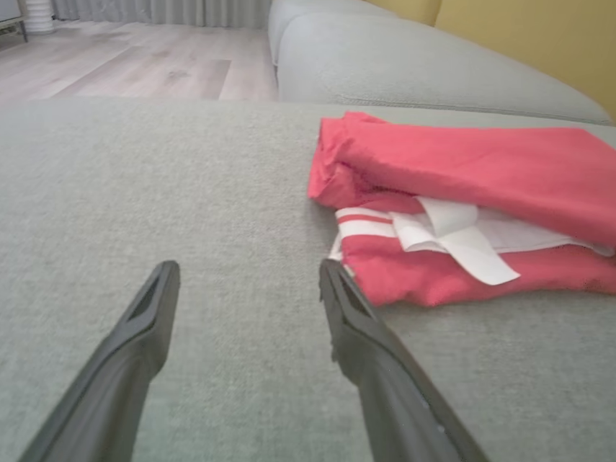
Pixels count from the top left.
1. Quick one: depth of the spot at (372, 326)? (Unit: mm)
83mm
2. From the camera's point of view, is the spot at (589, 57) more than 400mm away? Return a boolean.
true
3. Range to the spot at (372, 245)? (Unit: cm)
18.3cm
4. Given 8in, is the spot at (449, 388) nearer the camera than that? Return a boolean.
true
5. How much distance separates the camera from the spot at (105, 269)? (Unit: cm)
16.9cm
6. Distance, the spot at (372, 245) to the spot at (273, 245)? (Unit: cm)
5.3cm
